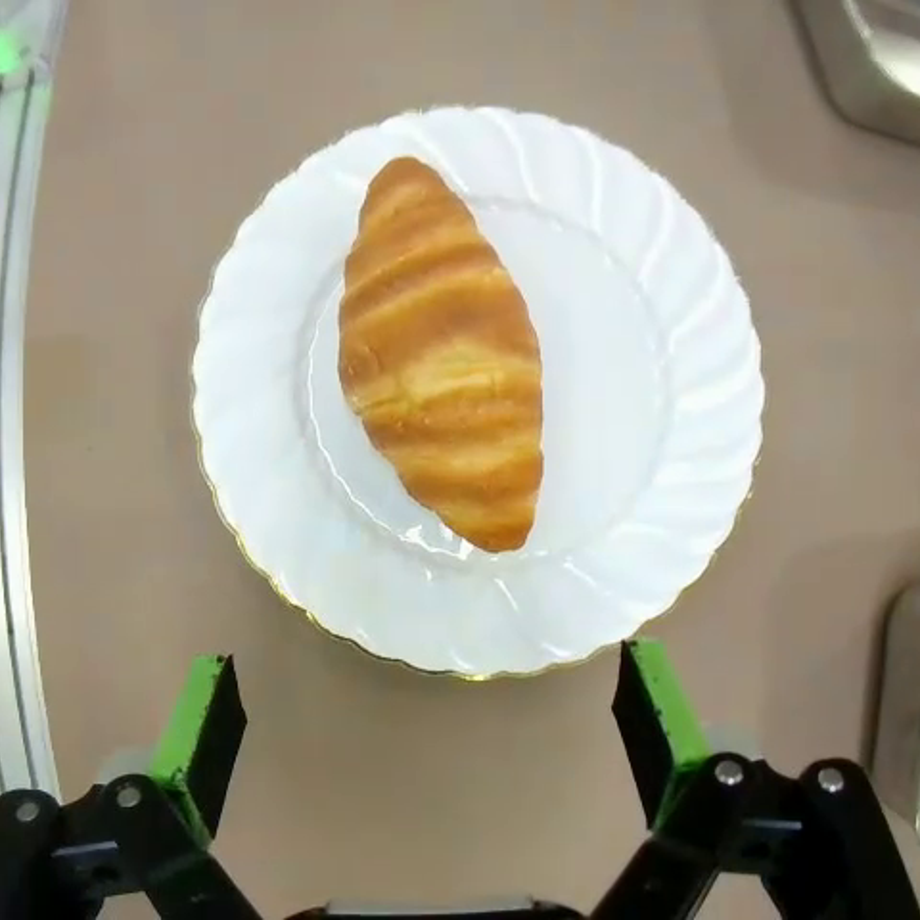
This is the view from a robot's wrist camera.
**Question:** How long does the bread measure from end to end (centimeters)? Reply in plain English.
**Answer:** It measures roughly 12.4 cm.

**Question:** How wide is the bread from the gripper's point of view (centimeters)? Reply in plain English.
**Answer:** About 6.8 cm across.

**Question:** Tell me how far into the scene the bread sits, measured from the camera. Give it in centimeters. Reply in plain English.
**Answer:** I'd estimate 22.1 cm.

